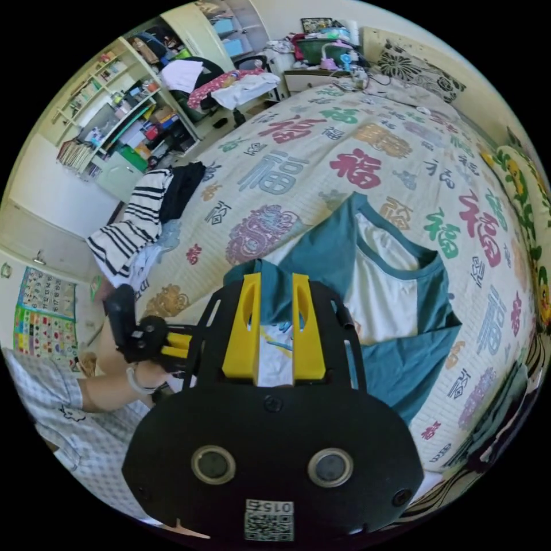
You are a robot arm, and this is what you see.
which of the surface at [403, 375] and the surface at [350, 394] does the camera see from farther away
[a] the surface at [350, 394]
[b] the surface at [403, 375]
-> b
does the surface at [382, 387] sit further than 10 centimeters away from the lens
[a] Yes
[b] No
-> a
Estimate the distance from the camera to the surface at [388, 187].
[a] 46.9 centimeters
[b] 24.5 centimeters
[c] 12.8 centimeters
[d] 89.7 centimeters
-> b
